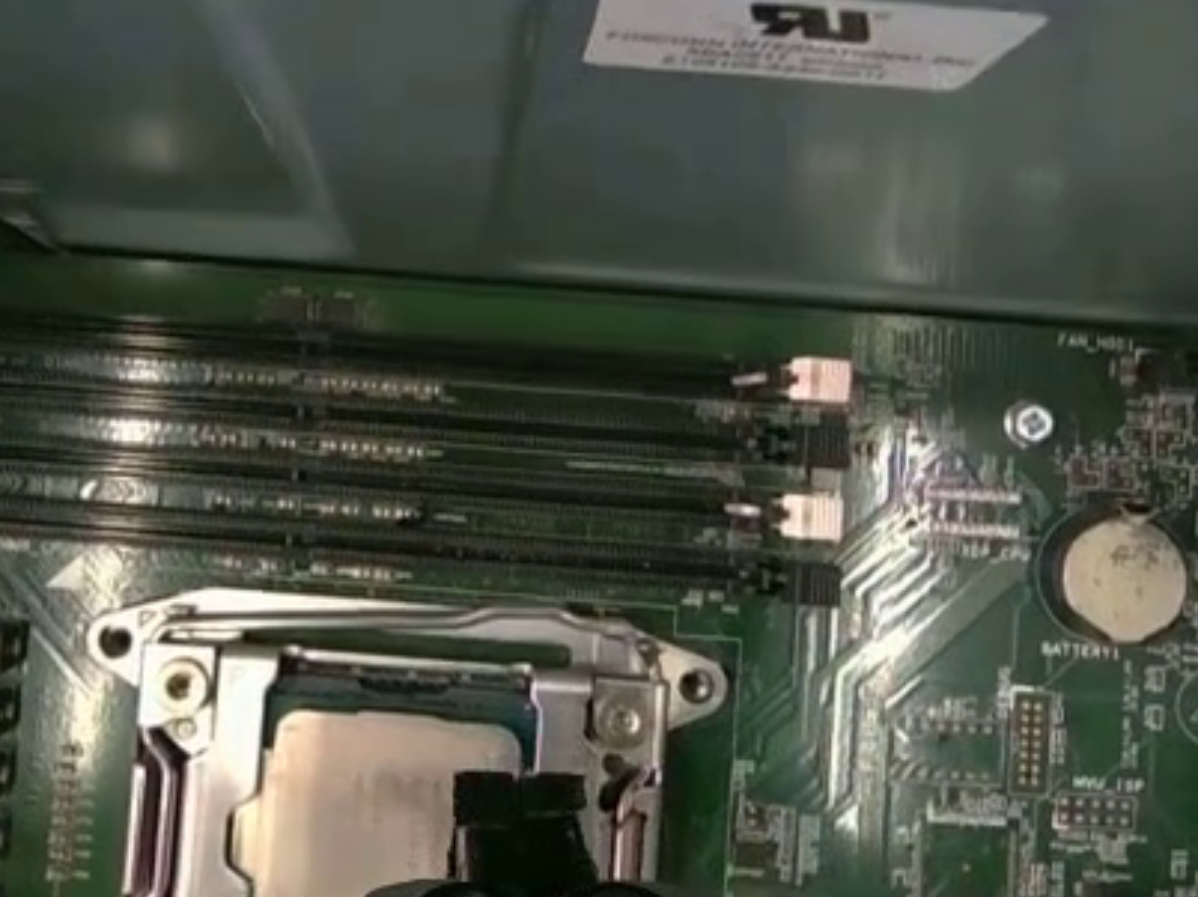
The coin battery has a width of 2.1 cm.
Looking through the camera, the coin battery is about 18.5 cm away.
